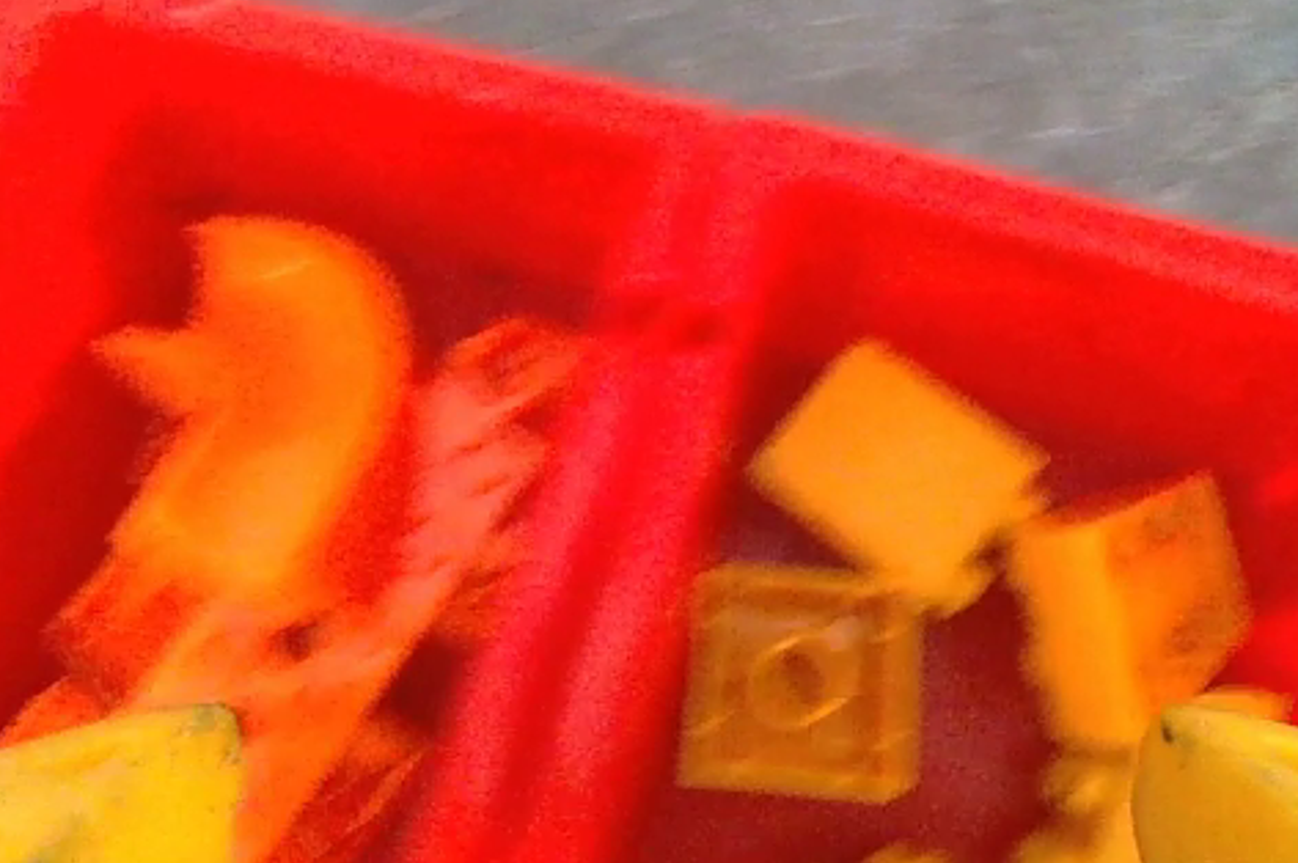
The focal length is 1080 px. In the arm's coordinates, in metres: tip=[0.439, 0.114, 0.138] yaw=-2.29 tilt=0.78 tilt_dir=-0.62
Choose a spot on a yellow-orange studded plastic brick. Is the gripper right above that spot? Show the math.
Yellow-orange studded plastic brick: pixel (807, 652)
Going straight down, the gripper lands at: (742, 739)
Error right in the picture ≈ 0.011 m
Error up in the picture ≈ 0.013 m
Picture right, in the arm's axes = (cos(yaw), sin(yaw)) = (cos(-2.29), sin(-2.29)) = (-0.659, -0.752)
Picture up, in the arm's axes = (-sin(yaw), cos(yaw)) = (0.752, -0.659)
Move = error right · picture right + error up · picture up = 0.011 · (-0.659, -0.752) + 0.013 · (0.752, -0.659) = (0.003, -0.017) m
Goal = tip + move = (0.439, 0.114) + (0.003, -0.017) = (0.442, 0.097) m
Distance to move = √(0.003² + (-0.017)²) = 0.017 m
Lined up (within 0.02 m)? 0.017 < 0.02, so yes
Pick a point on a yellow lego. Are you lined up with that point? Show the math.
Yellow lego: pixel (886, 460)
Going straight down, the gripper lands at: (742, 739)
Error right in the picture ≈ 0.026 m
Error up in the picture ≈ 0.045 m
Picture right, in the arm's axes = (cos(yaw), sin(yaw)) = (cos(-2.29), sin(-2.29)) = (-0.659, -0.752)
Picture up, in the arm's axes = (-sin(yaw), cos(yaw)) = (0.752, -0.659)
Move = error right · picture right + error up · picture up = 0.026 · (-0.659, -0.752) + 0.045 · (0.752, -0.659) = (0.017, -0.049) m
Goal = tip + move = (0.439, 0.114) + (0.017, -0.049) = (0.456, 0.065) m
Distance to move = √(0.017² + (-0.049)²) = 0.052 m
Lined up (within 0.02 m)? 0.052 ≥ 0.02, so no
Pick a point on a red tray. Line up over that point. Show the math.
Red tray: pixel (75, 108)
Going straight down, the gripper lands at: (742, 739)
Error right in the picture ≈ -0.108 m
Error up in the picture ≈ 0.099 m
Picture right, in the arm's axes = (cos(yaw), sin(yaw)) = (cos(-2.29), sin(-2.29)) = (-0.659, -0.752)
Picture up, in the arm's axes = (-sin(yaw), cos(yaw)) = (0.752, -0.659)
Move = error right · picture right + error up · picture up = -0.108 · (-0.659, -0.752) + 0.099 · (0.752, -0.659) = (0.146, 0.016) m
Goal = tip + move = (0.439, 0.114) + (0.146, 0.016) = (0.585, 0.130) m
Distance to move = √(0.146² + 0.016²) = 0.147 m
Lined up before the move (within 0.02 m)? 0.147 ≥ 0.02, so no
